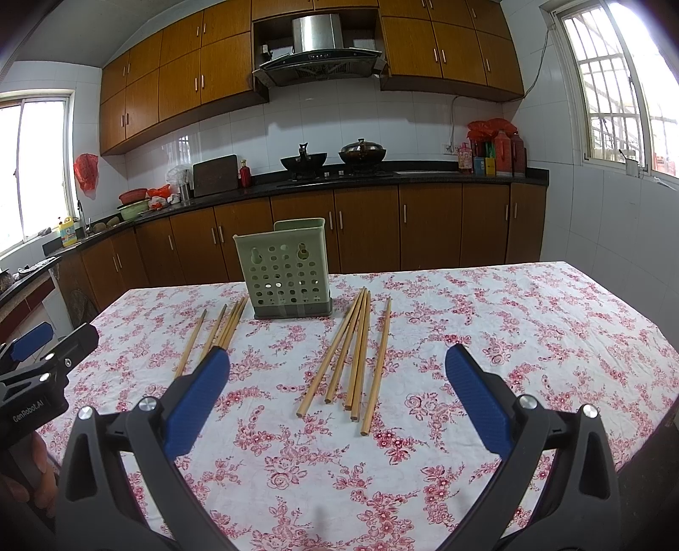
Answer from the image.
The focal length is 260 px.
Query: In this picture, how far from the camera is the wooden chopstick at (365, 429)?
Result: 21.2 cm
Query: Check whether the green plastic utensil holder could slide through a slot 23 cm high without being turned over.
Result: Yes
